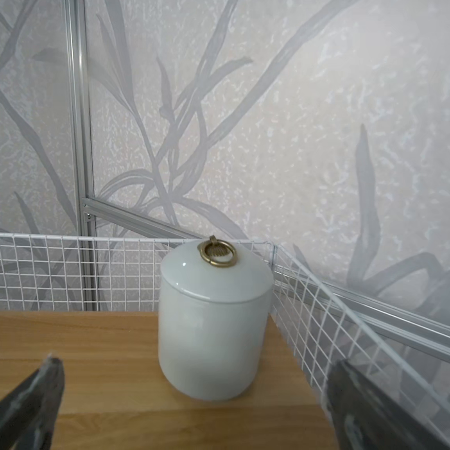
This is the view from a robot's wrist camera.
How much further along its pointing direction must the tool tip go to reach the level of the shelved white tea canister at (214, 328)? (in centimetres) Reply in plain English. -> About 4.5 centimeters along the axis.
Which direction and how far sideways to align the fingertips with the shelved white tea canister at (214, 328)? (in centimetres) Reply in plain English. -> That's 1.0 centimeters to the right.
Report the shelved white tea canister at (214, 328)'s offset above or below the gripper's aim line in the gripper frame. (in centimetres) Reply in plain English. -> It's 2.9 centimeters down.
